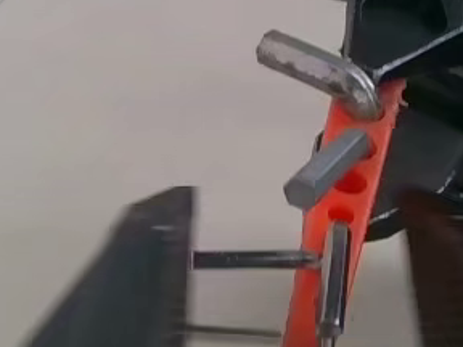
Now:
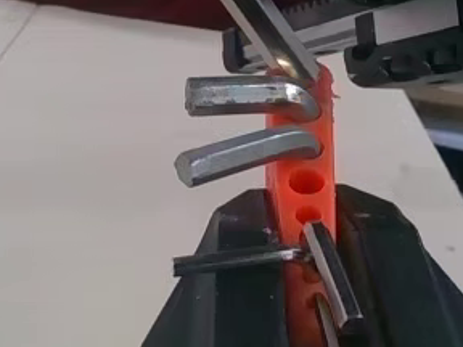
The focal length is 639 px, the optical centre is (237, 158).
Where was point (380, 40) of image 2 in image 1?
moved
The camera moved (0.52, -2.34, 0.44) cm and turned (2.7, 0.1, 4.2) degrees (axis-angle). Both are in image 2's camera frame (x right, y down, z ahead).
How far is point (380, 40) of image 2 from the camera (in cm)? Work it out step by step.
Same point in image 1: it moved, so can't triangulate
Estimated depth ≈ 12.2 cm
